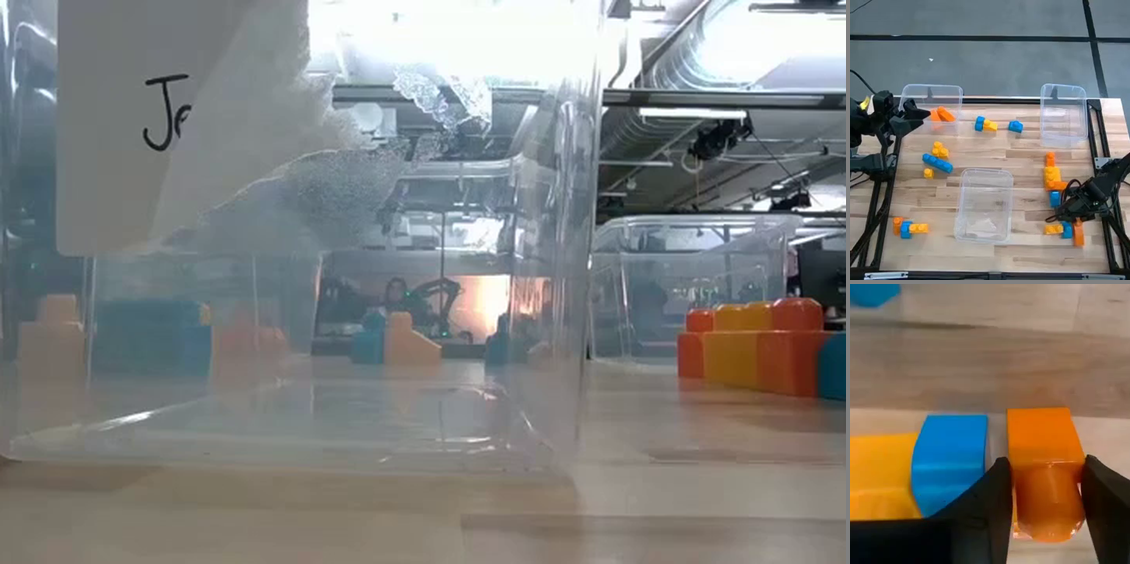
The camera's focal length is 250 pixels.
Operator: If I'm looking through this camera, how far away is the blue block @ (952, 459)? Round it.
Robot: 11 centimeters
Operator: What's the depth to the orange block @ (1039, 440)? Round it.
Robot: 11 centimeters
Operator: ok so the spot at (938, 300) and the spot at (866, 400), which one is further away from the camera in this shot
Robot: the spot at (866, 400)
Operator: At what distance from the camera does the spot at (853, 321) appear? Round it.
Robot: 11 centimeters
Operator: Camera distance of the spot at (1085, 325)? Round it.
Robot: 10 centimeters
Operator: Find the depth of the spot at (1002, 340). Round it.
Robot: 11 centimeters
